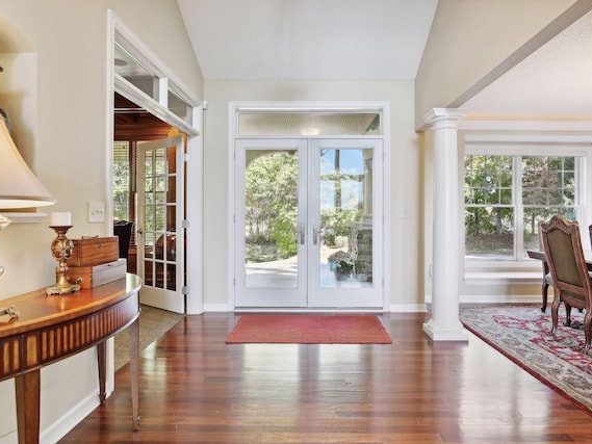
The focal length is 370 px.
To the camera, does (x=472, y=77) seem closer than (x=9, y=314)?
No

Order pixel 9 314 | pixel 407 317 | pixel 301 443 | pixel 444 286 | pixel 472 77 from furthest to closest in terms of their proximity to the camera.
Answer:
pixel 407 317 > pixel 444 286 > pixel 472 77 > pixel 301 443 > pixel 9 314

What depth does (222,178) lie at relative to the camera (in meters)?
4.43

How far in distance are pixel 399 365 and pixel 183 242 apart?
8.86ft

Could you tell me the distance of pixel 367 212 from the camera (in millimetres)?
4426

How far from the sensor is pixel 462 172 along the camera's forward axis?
482cm

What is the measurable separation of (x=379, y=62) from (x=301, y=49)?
35.2 inches

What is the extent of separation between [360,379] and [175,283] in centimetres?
264

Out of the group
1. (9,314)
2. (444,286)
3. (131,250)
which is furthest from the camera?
(131,250)

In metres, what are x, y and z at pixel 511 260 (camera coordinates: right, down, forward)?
(3.19, 0.57, 5.34)

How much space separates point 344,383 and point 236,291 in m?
2.23

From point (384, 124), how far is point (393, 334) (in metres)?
2.39

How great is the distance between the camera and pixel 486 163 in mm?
5431

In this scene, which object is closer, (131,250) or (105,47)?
(105,47)

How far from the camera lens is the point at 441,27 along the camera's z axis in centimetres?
348

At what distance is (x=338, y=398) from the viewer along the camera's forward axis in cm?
230

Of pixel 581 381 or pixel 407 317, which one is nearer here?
pixel 581 381

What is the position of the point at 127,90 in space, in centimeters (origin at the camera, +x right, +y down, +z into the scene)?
(-122, -95, 271)

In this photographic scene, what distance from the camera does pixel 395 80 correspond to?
4.32 m

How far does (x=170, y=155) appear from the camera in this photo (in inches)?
174

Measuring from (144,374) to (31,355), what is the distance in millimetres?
1662

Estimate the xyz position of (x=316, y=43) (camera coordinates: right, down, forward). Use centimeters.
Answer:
(23, -192, 394)

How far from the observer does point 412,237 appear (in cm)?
436
